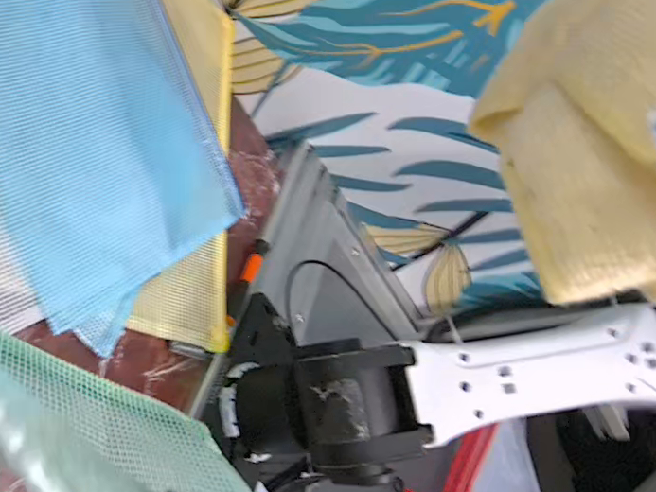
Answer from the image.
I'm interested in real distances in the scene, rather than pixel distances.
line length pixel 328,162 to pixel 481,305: 25.7 centimetres.
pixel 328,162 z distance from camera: 77.5 centimetres.
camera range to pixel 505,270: 82.5 centimetres.
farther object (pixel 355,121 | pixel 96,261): Pixel 355,121.
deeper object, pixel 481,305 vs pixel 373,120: Pixel 481,305.
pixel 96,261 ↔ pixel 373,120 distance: 38.3 centimetres.
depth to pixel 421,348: 47.7 centimetres.
